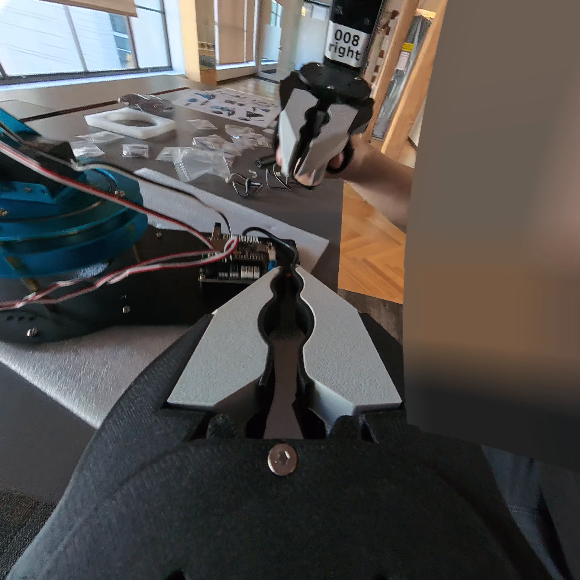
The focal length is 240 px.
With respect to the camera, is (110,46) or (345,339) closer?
(345,339)

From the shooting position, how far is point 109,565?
1.50 inches

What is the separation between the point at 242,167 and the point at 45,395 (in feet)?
1.418

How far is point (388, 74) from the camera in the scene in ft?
12.671

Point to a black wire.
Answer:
(278, 239)

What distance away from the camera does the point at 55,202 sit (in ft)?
0.514

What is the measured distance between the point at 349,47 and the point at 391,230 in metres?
2.665

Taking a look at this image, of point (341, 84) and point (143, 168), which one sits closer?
point (341, 84)

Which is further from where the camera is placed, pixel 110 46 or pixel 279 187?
pixel 110 46

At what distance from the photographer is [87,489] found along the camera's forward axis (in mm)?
49

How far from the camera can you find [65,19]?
3152mm

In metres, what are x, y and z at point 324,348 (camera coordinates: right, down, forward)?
(0.011, 0.019, 0.080)

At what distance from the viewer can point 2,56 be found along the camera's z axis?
106.06 inches

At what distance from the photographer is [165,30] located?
492.5 cm

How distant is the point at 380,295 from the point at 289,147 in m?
1.808

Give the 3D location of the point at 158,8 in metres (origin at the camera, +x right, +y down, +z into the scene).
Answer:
(-2.477, -5.299, 4.582)

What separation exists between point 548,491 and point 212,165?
1.896 ft

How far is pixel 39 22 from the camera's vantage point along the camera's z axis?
291.5 cm

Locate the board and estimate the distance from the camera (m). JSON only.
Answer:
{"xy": [238, 260], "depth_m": 0.218}
